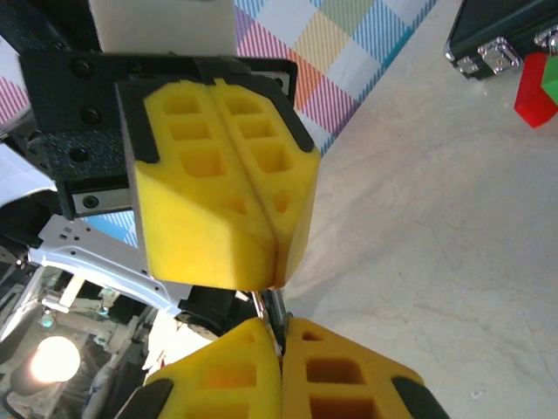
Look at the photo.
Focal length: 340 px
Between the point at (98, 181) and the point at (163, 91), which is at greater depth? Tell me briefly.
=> Looks like the point at (98, 181).
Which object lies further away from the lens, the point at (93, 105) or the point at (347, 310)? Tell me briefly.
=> That would be the point at (347, 310).
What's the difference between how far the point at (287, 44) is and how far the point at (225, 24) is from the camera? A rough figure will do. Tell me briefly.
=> 55 centimetres more distance.
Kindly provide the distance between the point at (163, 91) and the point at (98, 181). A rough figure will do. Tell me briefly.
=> Close to 6 centimetres.
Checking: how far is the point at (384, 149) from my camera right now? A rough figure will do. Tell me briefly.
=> Close to 52 centimetres.
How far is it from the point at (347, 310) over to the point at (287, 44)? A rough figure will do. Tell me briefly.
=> Estimated: 53 centimetres.
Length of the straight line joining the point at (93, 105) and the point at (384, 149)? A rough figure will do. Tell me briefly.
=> It's about 46 centimetres.
